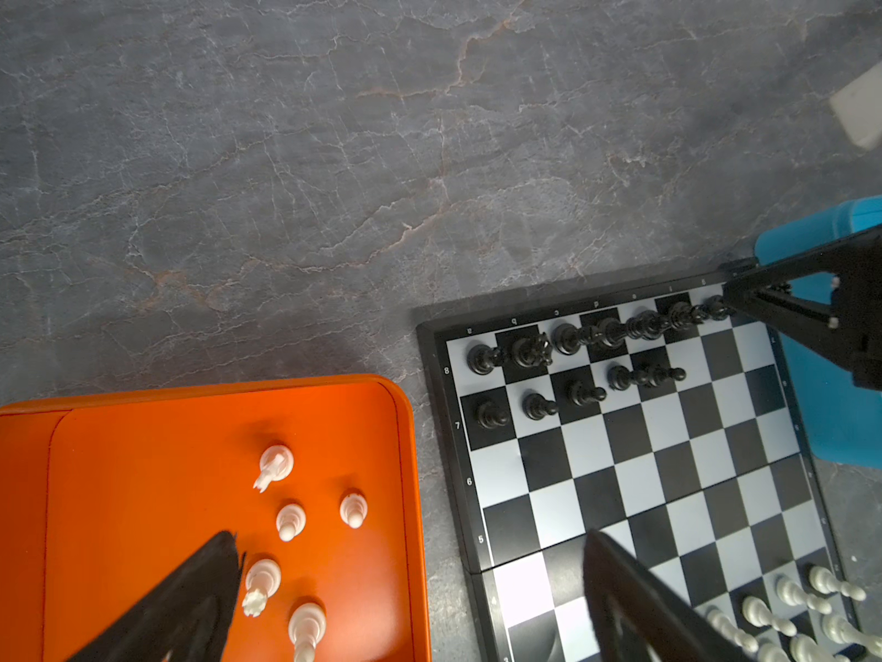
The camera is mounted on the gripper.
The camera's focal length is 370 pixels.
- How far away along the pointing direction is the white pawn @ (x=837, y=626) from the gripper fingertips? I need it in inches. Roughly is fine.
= 3
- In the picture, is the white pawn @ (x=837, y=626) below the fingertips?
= yes
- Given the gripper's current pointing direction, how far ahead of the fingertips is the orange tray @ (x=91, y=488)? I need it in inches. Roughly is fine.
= 3
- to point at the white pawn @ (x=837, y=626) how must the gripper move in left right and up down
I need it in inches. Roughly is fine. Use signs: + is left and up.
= -12, -8
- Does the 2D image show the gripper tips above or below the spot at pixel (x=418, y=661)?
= above
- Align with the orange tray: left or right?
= left
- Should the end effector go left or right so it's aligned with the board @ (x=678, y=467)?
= right
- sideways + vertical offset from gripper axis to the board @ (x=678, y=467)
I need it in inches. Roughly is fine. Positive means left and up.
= -7, -4
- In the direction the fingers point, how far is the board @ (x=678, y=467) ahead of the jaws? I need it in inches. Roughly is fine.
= 5
